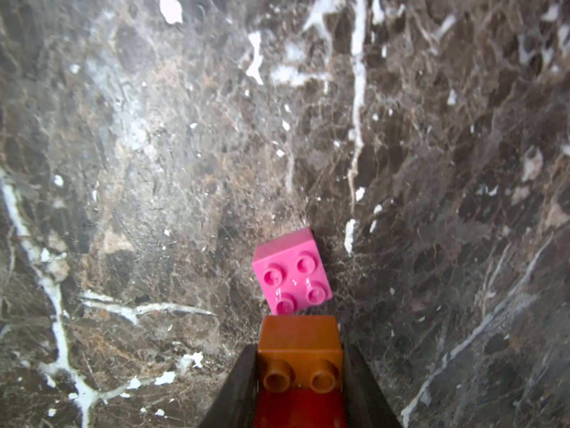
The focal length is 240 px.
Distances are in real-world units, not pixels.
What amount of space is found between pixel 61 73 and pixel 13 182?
0.055 meters

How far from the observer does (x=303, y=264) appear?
11.3cm

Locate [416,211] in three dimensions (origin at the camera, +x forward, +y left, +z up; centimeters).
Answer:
(12.9, -7.3, 0.1)

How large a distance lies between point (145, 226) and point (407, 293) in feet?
0.502

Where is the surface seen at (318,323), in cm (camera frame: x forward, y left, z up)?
(9.5, -1.4, -4.1)

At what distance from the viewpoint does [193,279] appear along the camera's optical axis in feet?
0.448

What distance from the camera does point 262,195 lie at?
12.5 cm

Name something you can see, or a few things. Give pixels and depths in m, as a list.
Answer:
- red brick (299, 411): 0.081 m
- orange brick (299, 346): 0.086 m
- pink brick (291, 275): 0.115 m

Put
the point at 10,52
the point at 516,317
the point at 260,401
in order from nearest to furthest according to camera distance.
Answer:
the point at 260,401, the point at 10,52, the point at 516,317

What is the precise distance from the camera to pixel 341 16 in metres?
0.105

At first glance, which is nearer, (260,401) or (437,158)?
(260,401)

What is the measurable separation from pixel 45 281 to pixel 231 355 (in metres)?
0.109

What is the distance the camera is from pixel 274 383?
0.278ft

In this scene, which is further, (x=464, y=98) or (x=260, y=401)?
(x=464, y=98)

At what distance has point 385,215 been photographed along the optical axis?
0.423 feet

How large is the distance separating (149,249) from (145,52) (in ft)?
0.284

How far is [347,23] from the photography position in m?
0.105

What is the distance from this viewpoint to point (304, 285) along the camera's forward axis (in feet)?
0.381
